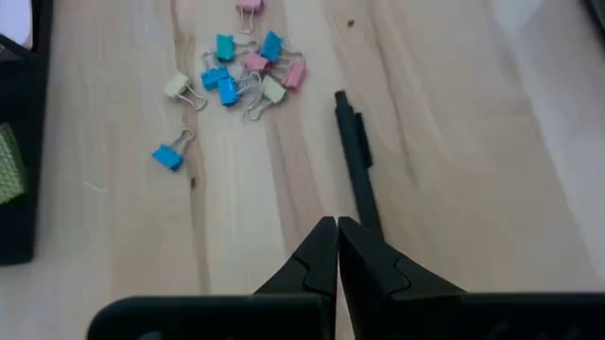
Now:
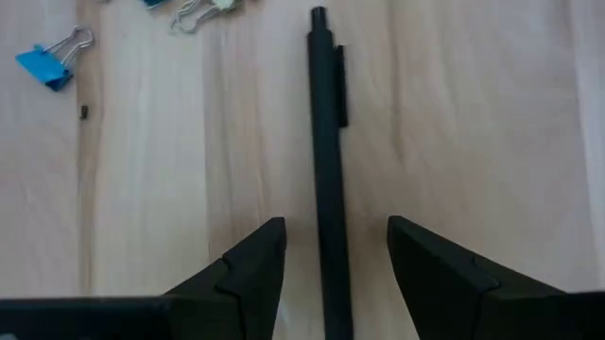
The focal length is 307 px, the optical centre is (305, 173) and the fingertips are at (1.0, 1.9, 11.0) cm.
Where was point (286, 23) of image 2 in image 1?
[319, 104]
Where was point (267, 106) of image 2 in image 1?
[314, 161]
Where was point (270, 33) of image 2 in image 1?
[309, 112]
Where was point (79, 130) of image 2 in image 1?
[191, 195]
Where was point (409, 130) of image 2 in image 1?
[418, 164]
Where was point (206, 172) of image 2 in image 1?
[279, 214]
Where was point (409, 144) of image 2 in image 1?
[420, 174]
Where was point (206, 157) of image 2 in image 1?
[278, 203]
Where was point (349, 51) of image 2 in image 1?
[365, 116]
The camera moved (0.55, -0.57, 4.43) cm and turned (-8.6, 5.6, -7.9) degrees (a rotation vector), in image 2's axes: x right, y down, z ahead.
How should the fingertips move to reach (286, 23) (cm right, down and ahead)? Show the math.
Match in image 1: (319, 104)
Lens distortion: small
With the camera's turn undone = (319, 104) rotated by (8.6, -5.6, 7.9) degrees = (302, 54)
Disparity in y = 54 - 23 = 31 px
Pixels from centre = 54 - 173 = -119 px
Depth = (focal length × move down - pixels from centre × move ahead) / disparity = (307 × (-0.57) - (-119) × 4.43) / 31 = (-174.99 - (-527.17)) / 31 = 352.18 / 31 = 11.4 cm
Right of the camera = (x - centre x) × depth / focal length = (286 - 305) × 11.4 / 307 = -0.7 cm
Down from the camera = (y - centre y) × depth / focal length = (23 - 173) × 11.4 / 307 = -5.6 cm
From the fingertips = (right, down, depth) - fingertips = (-0.7, -5.6, 11.4) - (1.0, 1.9, 11.0) = (-1.7, -7.5, 0.4) cm
Is that point where the fingertips would close? no
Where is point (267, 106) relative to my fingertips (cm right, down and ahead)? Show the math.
Match in image 1: (314, 161)
Lens distortion: small
With the camera's turn undone = (314, 161) rotated by (8.6, -5.6, 7.9) degrees = (289, 114)
Disparity in x = 289 - 267 = 22 px
Pixels from centre = 289 - 305 = -16 px
Depth = (focal length × move right - pixels from centre × move ahead) / disparity = (307 × 0.55 - (-16) × 4.43) / 22 = (168.85 - (-70.88)) / 22 = 239.73 / 22 = 10.9 cm
Right of the camera = (x - centre x) × depth / focal length = (267 - 305) × 10.9 / 307 = -1.3 cm
Down from the camera = (y - centre y) × depth / focal length = (106 - 173) × 10.9 / 307 = -2.4 cm
From the fingertips = (right, down, depth) - fingertips = (-1.3, -2.4, 10.9) - (1.0, 1.9, 11.0) = (-2.3, -4.3, -0.1) cm
Is that point where the fingertips would close? no
